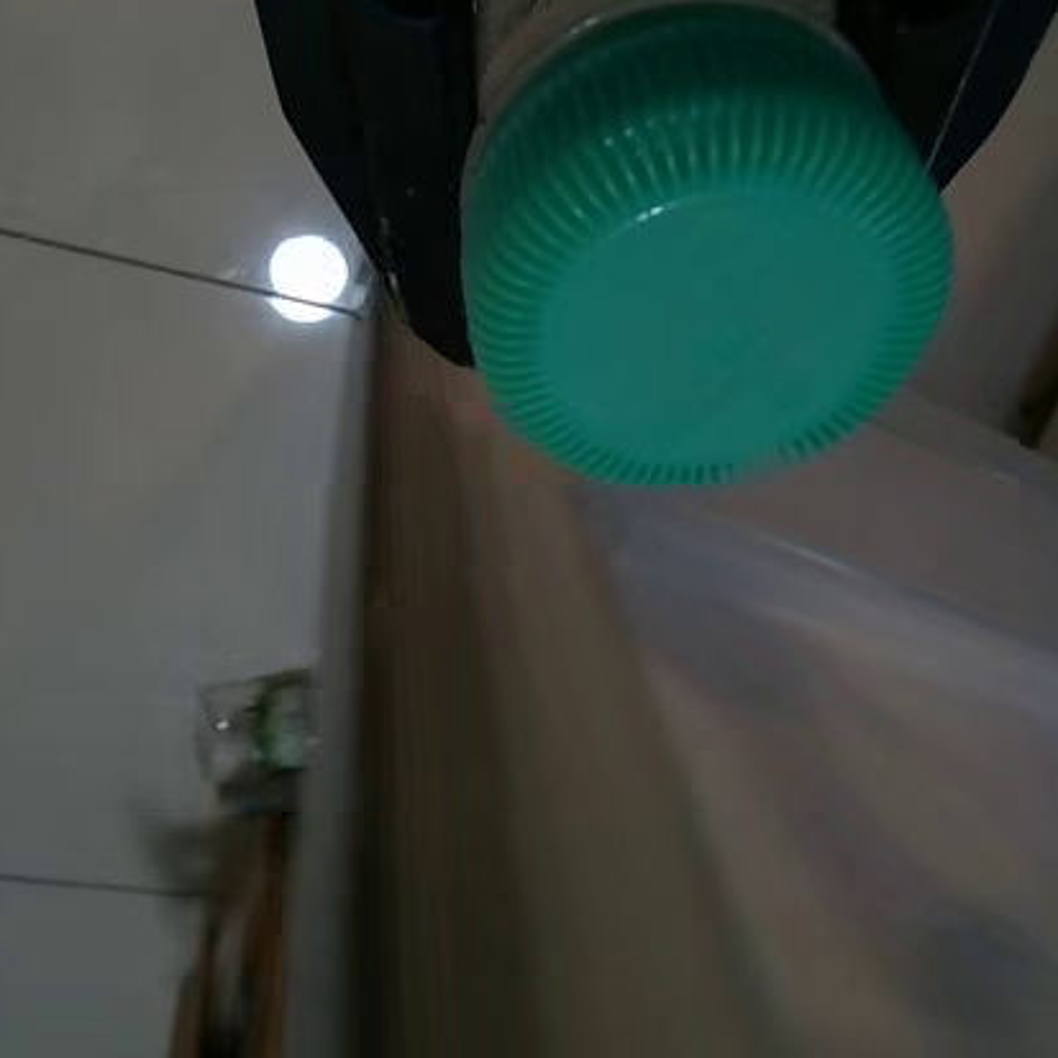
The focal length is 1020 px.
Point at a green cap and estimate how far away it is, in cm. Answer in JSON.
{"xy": [708, 226], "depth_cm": 6.1}
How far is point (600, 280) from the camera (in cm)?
6.3
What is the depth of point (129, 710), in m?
0.84
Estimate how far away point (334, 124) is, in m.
0.07
